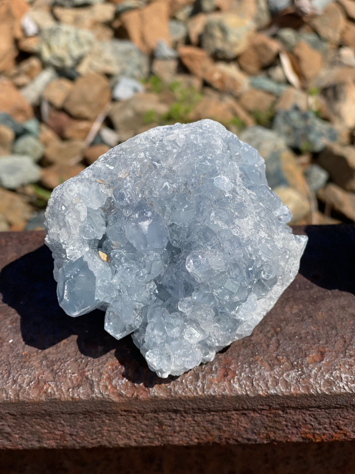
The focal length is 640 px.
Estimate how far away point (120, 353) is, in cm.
22.6
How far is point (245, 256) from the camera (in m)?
0.217
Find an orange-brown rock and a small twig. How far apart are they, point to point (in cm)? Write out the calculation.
Orange-brown rock: pixel (214, 70), depth ~ 45.9 cm
Small twig: pixel (92, 132), depth ~ 42.1 cm
Difference in the image plane ~ 9.7 cm
Depth difference = 45.9 - 42.1 = 3.8 cm
Total distance = sqrt(difference in the image plane**2 + depth difference**2) = sqrt(9.7**2 + 3.8**2) = 10.4 cm
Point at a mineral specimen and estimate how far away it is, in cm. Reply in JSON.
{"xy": [173, 243], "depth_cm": 21.9}
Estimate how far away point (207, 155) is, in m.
0.218
